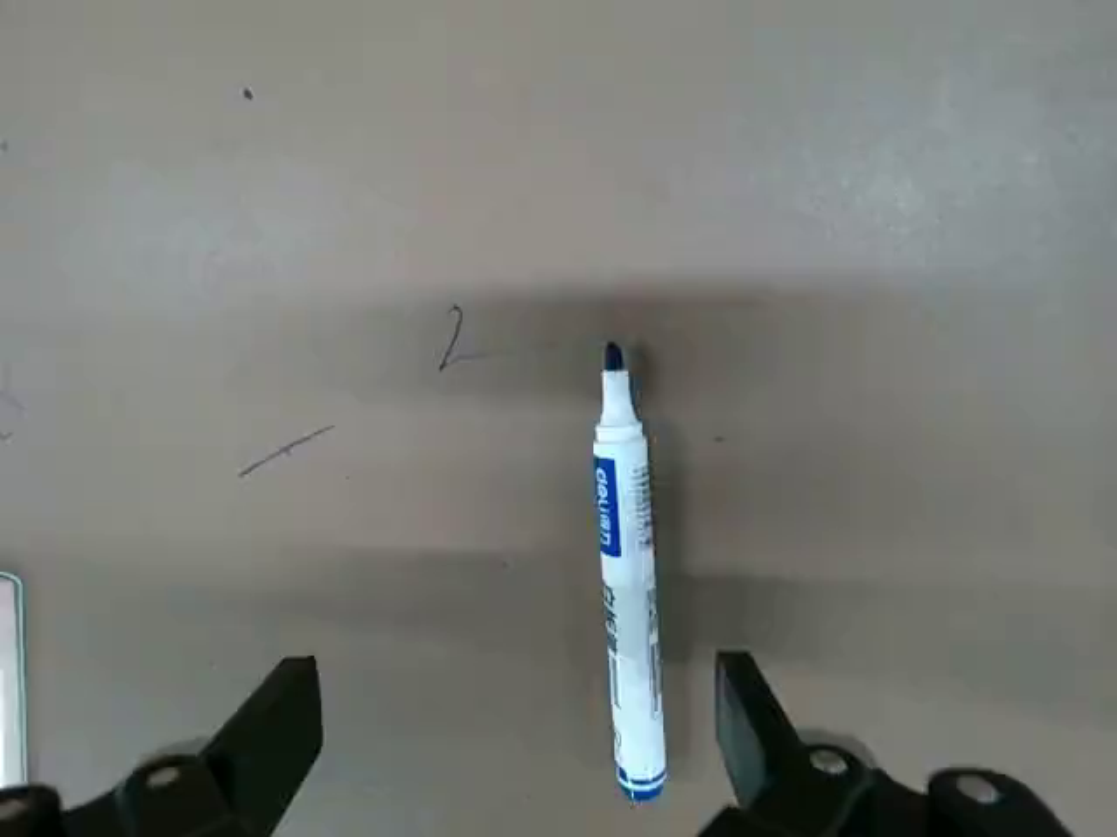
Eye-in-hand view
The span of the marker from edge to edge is 14 mm.
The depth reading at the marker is 175 mm.
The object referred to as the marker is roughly 128 mm long.
